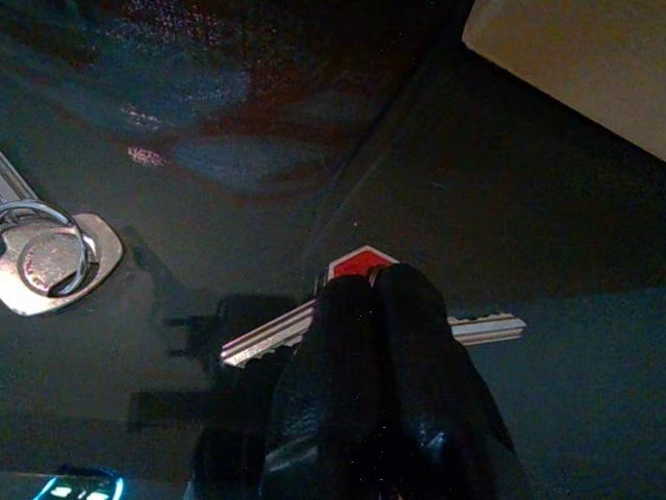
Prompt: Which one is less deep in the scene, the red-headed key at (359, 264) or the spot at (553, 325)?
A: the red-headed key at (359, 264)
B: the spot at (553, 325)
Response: A

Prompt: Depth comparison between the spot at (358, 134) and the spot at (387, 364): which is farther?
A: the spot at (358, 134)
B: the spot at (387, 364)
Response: A

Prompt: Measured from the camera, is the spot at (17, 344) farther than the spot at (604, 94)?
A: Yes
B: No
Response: B

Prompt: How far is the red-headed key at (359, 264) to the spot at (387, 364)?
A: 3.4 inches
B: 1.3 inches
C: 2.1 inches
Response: C

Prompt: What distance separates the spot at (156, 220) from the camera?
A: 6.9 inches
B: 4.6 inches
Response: B

